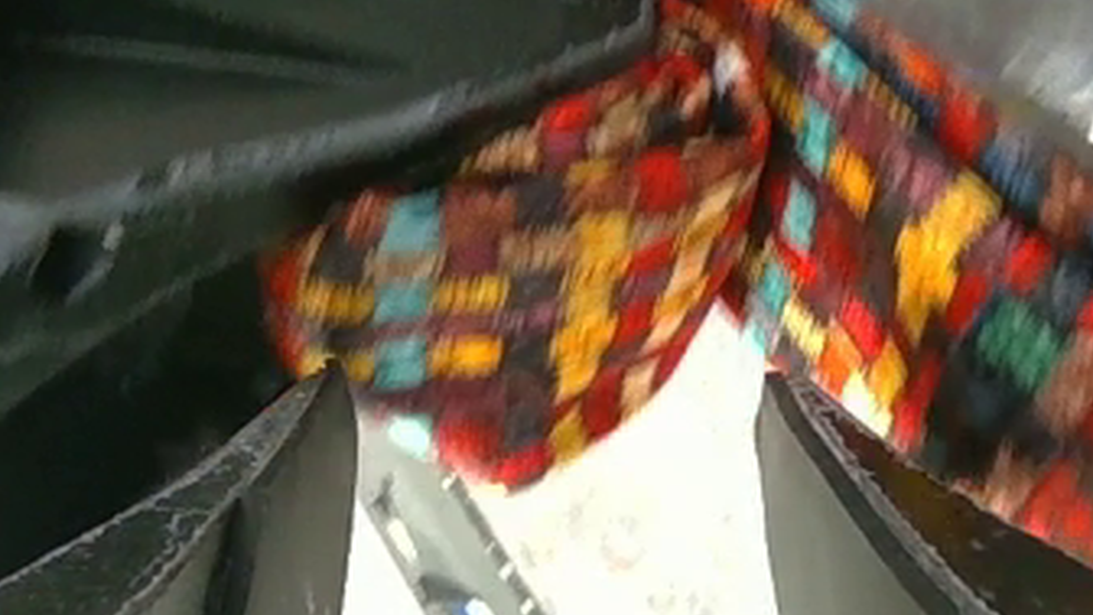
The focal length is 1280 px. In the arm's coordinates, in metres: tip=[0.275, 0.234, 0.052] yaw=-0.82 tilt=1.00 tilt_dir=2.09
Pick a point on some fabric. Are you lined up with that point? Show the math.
Fabric: at (795, 174)
Spot straight below the gripper: (644, 363)
Offset right in the image ≈ -0.003 m
Offset up in the image ≈ 0.017 m
Image right, in the arm's axes = (cos(yaw), sin(yaw)) = (cos(-0.82), sin(-0.82)) = (0.682, -0.731)
Image up, in the arm's axes = (-sin(yaw), cos(yaw)) = (0.731, 0.682)
Move = offset right × image right + offset up × image up = -0.003 × (0.682, -0.731) + 0.017 × (0.731, 0.682) = (0.010, 0.014) m
New position = tip + move = (0.275, 0.234) + (0.010, 0.014) = (0.285, 0.248) m
Distance to move = √(0.010² + 0.014²) = 0.017 m
Lined up (within 0.02 m)? 0.017 < 0.02, so yes
